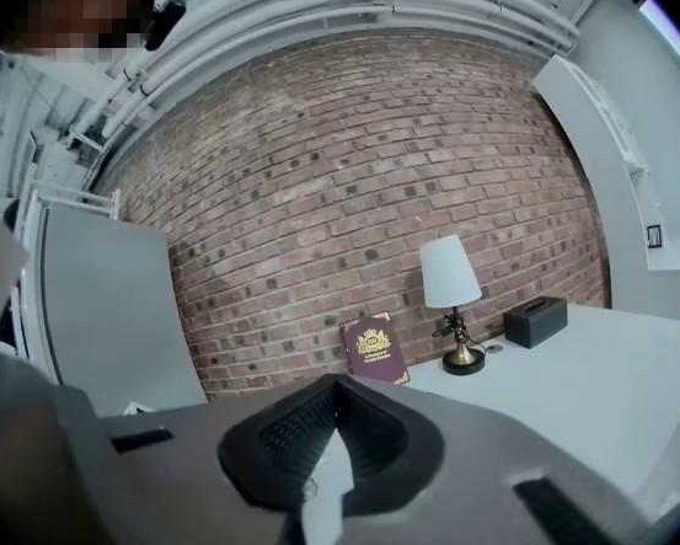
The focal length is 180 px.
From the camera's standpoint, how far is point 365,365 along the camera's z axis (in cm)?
49.0

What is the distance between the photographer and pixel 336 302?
2.005ft

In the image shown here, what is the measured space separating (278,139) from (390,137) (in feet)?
1.448

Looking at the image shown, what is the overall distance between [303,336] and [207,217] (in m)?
0.634

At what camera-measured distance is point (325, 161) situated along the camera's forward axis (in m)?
0.631

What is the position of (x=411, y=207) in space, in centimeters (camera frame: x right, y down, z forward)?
(24.3, -22.4, 59.9)

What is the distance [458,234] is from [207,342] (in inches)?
41.99

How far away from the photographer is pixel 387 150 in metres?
0.612

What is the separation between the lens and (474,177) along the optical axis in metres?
0.580

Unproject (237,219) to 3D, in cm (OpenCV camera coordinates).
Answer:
(-39.4, -20.9, 65.6)

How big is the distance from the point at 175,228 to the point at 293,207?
23.86 inches

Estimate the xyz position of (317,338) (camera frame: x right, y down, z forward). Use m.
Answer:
(-0.076, 0.229, 0.612)

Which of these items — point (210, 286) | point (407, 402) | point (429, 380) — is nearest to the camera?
point (407, 402)

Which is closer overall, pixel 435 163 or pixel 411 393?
pixel 411 393

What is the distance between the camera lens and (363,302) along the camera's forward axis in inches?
23.76

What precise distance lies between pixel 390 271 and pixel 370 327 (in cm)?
19.5

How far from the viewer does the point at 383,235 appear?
0.605 meters

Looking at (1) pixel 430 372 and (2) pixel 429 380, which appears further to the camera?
(1) pixel 430 372

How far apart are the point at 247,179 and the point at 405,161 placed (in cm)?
60.5

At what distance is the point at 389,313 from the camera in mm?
593

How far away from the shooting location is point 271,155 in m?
0.652

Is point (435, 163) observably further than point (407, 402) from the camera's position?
Yes

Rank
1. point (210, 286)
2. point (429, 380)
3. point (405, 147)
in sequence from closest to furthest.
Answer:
point (429, 380), point (405, 147), point (210, 286)
